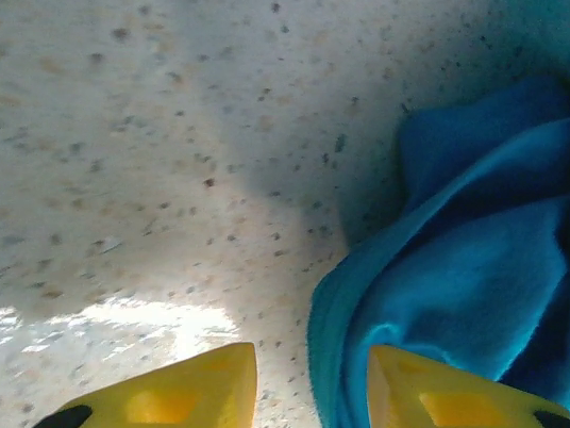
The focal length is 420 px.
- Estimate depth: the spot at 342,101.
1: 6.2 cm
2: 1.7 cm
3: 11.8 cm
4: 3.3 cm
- 3
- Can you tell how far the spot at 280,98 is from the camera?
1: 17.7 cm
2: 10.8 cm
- 2
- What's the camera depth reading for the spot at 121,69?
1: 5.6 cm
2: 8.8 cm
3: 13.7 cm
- 2
